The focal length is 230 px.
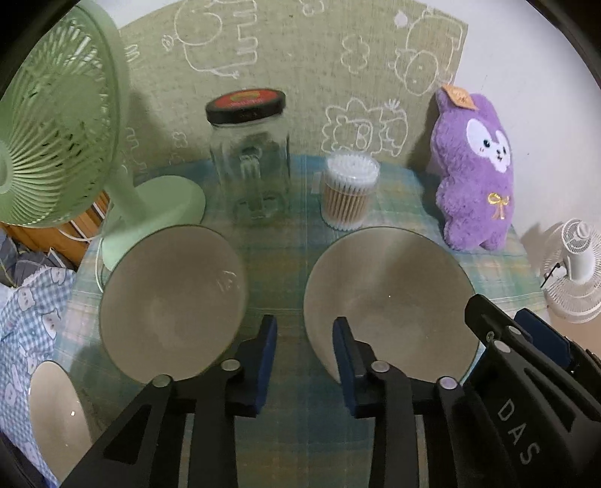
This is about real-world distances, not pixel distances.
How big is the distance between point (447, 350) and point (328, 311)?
0.294 ft

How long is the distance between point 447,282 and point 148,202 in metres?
0.343

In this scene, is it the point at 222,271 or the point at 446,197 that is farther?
the point at 446,197

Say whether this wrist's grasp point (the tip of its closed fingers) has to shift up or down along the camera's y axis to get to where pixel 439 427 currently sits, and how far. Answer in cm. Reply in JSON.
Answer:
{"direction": "down", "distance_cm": 1.8}

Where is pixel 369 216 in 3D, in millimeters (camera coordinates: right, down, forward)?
(82, -56, 270)

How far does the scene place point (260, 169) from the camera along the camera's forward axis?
0.177 meters

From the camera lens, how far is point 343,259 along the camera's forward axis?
0.157 metres

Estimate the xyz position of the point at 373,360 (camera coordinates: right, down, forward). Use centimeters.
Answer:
(2.7, 3.8, 8.1)

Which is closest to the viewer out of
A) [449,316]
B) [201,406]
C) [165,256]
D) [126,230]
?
[201,406]

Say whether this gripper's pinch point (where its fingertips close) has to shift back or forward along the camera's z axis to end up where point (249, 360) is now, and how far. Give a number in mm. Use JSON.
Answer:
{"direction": "back", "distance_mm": 47}

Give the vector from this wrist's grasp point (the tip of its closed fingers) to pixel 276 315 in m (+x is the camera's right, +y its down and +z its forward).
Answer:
(-0.023, 0.012, 0.070)

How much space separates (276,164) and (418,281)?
0.152m

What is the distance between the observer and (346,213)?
0.235m

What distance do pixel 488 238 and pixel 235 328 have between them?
30.5 centimetres

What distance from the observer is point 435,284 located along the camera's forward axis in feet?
0.510

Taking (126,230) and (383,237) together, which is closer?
(383,237)

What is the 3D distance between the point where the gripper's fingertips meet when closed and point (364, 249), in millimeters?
70

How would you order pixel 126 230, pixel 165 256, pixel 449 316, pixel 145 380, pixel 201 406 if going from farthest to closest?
pixel 126 230
pixel 165 256
pixel 449 316
pixel 145 380
pixel 201 406

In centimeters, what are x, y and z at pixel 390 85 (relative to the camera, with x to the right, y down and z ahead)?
(11.3, -22.8, 21.7)

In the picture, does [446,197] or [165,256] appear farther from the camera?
[446,197]

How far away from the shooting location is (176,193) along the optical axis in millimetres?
263

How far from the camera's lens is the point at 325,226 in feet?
0.850

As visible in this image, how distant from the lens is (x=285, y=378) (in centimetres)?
17.0

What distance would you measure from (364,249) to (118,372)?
0.258 m

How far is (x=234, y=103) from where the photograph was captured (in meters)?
0.151

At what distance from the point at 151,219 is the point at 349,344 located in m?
0.267

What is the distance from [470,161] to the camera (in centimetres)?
19.3
